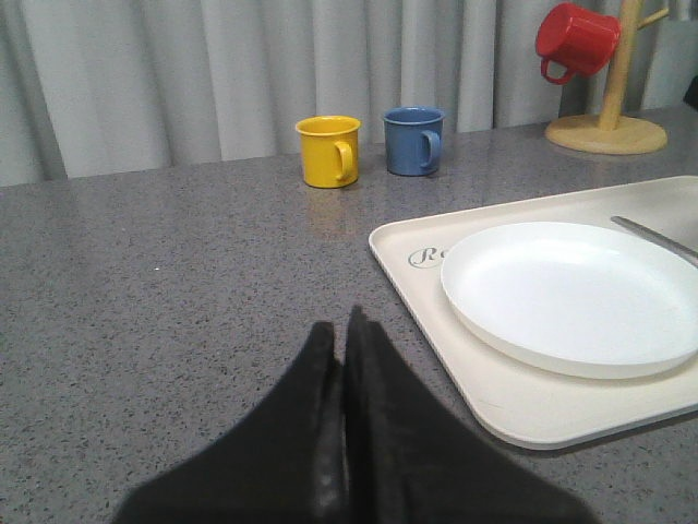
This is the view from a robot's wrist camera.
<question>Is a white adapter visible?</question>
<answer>No.</answer>
<question>Locate the tray with one point. Answer "none" if you can't see it.</question>
<answer><524, 409></answer>
<question>Can you see a wooden mug stand?</question>
<answer>Yes.</answer>
<question>Locate a red mug with one point. Answer "none" if you can't see it.</question>
<answer><577, 40></answer>
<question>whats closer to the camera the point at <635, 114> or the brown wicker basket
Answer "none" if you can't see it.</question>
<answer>none</answer>
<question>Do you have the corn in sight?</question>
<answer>No.</answer>
<question>The point at <189, 487> vs the point at <35, 396>: is the first one farther from the camera?</question>
<answer>No.</answer>
